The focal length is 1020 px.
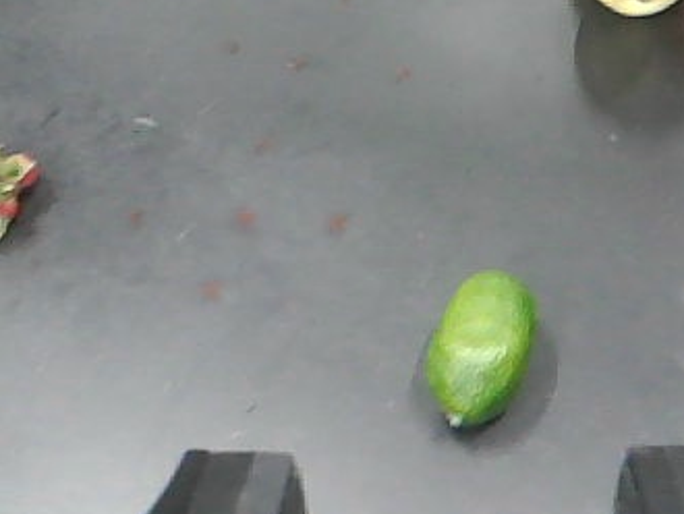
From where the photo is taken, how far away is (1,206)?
60.3cm

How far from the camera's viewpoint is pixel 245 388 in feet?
1.770

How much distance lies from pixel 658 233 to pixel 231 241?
0.811 feet

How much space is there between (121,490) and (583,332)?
247mm

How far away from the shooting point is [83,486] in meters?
0.514

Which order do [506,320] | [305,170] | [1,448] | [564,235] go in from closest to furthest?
[506,320] → [1,448] → [564,235] → [305,170]

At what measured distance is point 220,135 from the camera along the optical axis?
2.154 feet

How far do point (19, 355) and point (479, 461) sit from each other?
0.821 feet

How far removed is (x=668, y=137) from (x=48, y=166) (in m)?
0.383

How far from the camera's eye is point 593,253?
57.1 centimetres

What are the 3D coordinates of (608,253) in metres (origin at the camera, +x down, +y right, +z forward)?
(-0.002, 0.152, 0.569)

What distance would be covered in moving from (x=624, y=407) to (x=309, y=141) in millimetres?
262

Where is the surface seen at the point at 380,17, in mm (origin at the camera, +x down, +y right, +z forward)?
(-169, 27, 718)

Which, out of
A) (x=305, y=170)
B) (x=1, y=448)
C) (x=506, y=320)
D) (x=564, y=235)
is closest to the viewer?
(x=506, y=320)

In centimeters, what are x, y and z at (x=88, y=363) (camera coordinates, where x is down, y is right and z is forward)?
(5.6, -13.2, 55.9)

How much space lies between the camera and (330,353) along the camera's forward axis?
0.547 m

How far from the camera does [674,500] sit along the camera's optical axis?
3.97 inches

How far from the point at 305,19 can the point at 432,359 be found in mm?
322

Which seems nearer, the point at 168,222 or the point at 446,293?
the point at 446,293

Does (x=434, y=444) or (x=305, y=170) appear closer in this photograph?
(x=434, y=444)

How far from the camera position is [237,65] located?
0.697 m

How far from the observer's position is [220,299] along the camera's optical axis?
22.69 inches

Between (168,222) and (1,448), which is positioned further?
(168,222)
